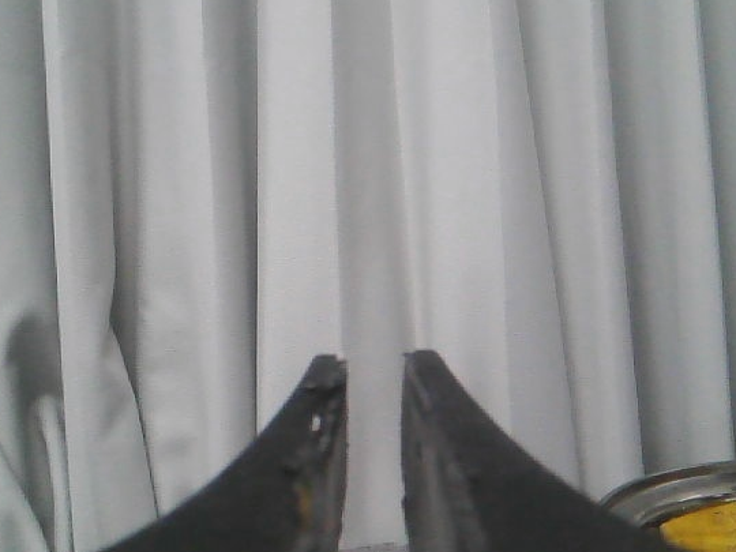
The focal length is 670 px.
<question>How far from the camera would you say the spot at pixel 440,408 is? Reply in plain English.</question>
<answer>Roughly 9.1 cm.</answer>
<question>distance from camera to the spot at pixel 160,286? Reply in plain English.</question>
<answer>63.6 cm or so.</answer>
<question>In this picture, how far from the camera is the white curtain at 344,145? Reply in plain English.</question>
<answer>63.2 cm from the camera.</answer>
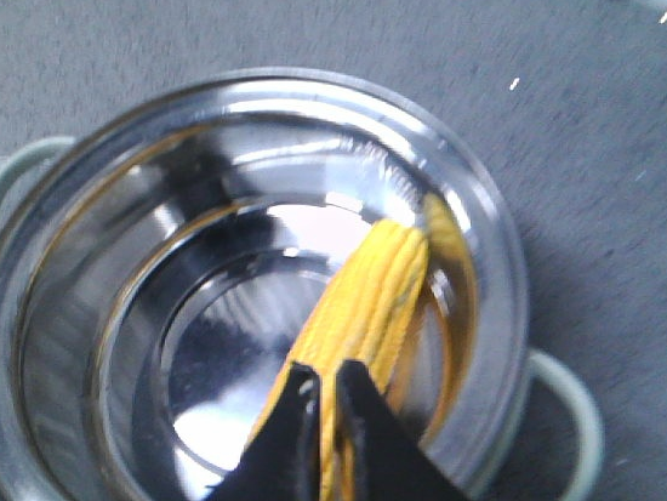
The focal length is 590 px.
<question>How far from the camera would you say the yellow corn at 385,289 is? Reply in plain English.</question>
<answer>Roughly 28.3 cm.</answer>
<question>distance from camera to the spot at pixel 517,382? Reply in plain English.</question>
<answer>21.8 cm or so.</answer>
<question>In this picture, how far from the camera is the spot at pixel 466,231? Reply in plain English.</question>
<answer>25.5 cm from the camera.</answer>
